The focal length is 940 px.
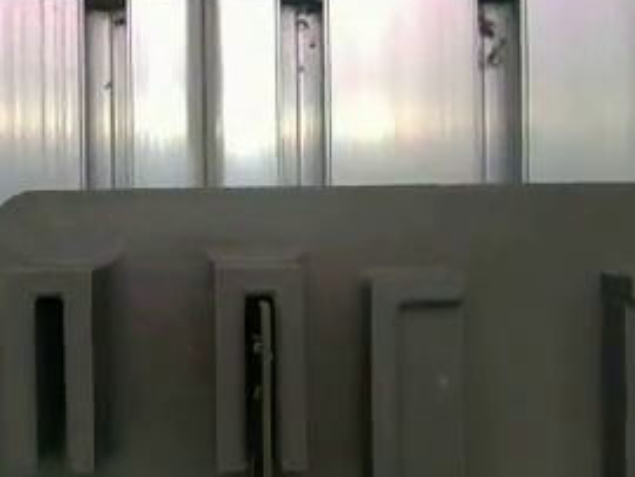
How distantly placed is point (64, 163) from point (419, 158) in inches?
2.82

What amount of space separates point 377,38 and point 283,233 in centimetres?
4.5

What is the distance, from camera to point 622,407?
0.181 metres

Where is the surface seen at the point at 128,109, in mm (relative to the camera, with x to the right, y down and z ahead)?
(-39, -26, 187)

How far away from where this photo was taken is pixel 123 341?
0.585 feet

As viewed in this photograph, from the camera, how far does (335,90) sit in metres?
0.190

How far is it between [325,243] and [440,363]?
3.1 centimetres

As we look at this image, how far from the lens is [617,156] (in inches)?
7.69

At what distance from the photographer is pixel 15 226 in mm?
177

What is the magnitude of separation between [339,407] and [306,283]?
0.98 inches

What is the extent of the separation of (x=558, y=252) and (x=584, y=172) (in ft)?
0.062

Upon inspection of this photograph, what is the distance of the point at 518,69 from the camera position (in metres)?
0.195

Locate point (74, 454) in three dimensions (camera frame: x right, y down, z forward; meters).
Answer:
(-0.042, 0.037, 0.156)

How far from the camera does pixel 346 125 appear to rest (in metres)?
0.190

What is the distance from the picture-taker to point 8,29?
0.183 metres

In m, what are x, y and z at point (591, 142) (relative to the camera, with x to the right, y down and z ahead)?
(0.054, -0.019, 0.195)

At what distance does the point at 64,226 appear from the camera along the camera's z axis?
6.98 inches

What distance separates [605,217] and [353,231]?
49mm
